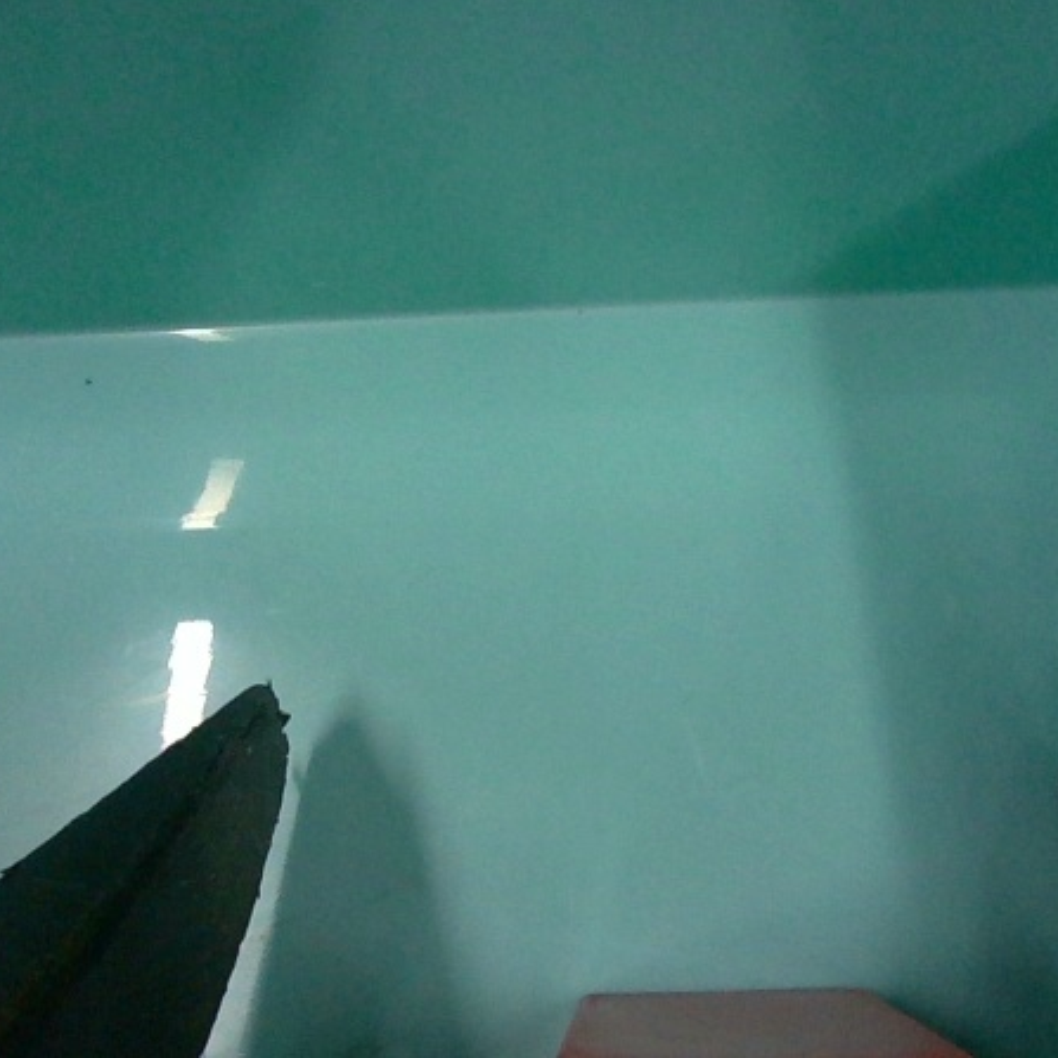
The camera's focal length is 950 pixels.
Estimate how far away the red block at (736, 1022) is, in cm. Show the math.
Actual span: about 3.4 cm
Edge pixels: (571, 1022), (919, 1022)
Span in pixels = 919 - 571 = 348 px
Distance = focal length * actual span / span in pixels = 950 * 3.4 / 348 = 9.3 cm
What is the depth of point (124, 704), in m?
0.110
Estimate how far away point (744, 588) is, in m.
0.112
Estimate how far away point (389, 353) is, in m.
0.124
